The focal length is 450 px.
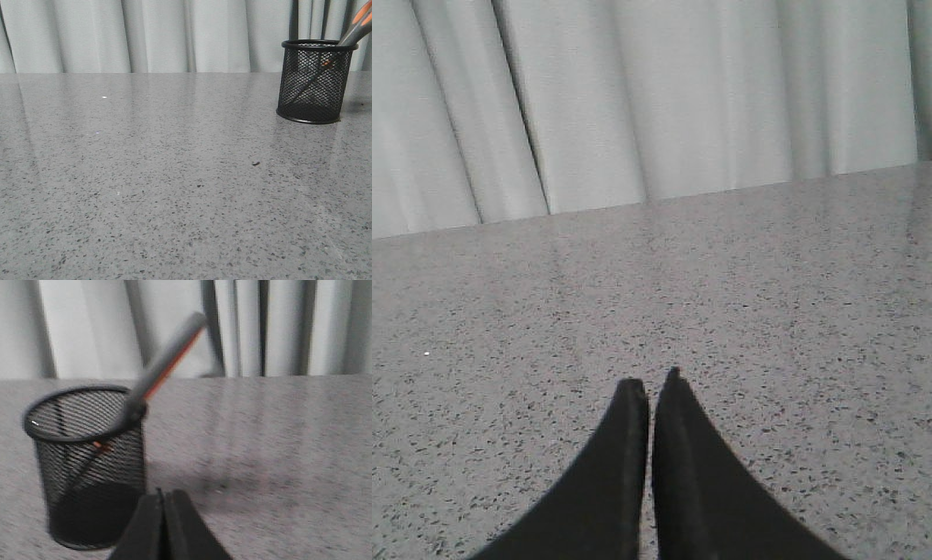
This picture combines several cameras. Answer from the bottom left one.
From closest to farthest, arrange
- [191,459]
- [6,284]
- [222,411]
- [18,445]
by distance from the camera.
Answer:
[191,459], [18,445], [222,411], [6,284]

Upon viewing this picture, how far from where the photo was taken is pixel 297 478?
397mm

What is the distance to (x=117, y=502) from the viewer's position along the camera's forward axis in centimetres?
31.8

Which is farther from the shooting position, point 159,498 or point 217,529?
point 217,529

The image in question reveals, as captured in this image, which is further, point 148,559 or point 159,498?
point 159,498

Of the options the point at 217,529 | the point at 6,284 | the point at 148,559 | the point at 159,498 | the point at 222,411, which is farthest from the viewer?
the point at 6,284

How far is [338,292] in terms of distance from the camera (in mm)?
564

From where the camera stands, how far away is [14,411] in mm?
544

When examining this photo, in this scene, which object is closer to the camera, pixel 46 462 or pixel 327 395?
pixel 46 462

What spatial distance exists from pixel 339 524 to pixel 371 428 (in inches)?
6.41

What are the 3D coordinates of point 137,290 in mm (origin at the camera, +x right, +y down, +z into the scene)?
(-68, -180, 617)

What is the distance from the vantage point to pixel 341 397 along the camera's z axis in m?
0.540

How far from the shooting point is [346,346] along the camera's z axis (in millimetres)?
622

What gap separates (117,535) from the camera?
0.330m

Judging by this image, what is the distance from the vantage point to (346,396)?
540 mm

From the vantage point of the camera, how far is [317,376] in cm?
60.2

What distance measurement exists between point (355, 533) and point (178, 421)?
22.7 cm

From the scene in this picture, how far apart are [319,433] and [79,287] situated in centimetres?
35.7

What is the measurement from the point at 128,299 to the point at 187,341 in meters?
0.377

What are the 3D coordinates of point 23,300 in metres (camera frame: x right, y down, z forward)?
(-0.228, -0.167, 0.618)

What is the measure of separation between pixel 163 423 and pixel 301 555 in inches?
8.96

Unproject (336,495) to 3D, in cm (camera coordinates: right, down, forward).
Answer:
(12.2, 6.1, 37.5)

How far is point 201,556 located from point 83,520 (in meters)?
0.248
